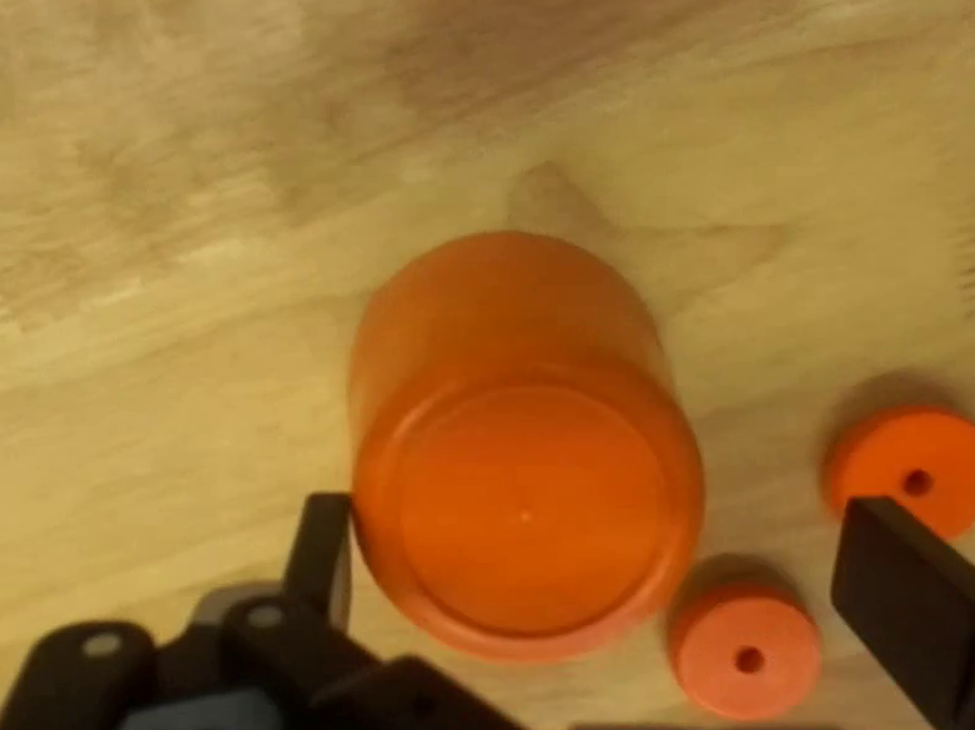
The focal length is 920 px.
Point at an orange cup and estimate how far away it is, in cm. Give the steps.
Pixel: (531, 488)
Opposite edges: (356, 453), (693, 438)
Span in the image = √((693 - 356)² + (453 - 438)²) = 337 px
Physical span ≈ 5.7 cm
Depth = focal length · physical span / span in the image = 920 · 5.7 / 337 = 15.6 cm
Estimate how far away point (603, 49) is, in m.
0.202
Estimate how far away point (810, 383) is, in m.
0.221
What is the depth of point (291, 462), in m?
0.233
